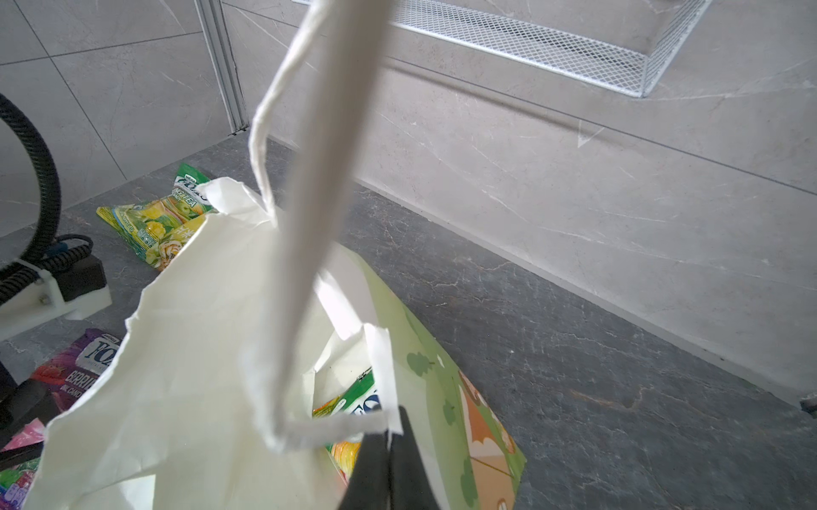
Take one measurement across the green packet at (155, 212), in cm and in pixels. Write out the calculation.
Actual size ≈ 16.4 cm
Edges: (126, 242), (198, 171)
Apparent size = sqrt((198 - 126)^2 + (242 - 171)^2) = 101 px
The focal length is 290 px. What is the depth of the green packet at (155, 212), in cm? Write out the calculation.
Distance = focal length * actual size / apparent size = 290 * 16.4 / 101 = 47.1 cm
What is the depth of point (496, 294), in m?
0.458
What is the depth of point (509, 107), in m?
0.412
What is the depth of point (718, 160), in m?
0.327
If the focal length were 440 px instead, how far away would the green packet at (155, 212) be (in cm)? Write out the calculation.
Distance = focal length * actual size / apparent size = 440 * 16.4 / 101 = 71.4 cm
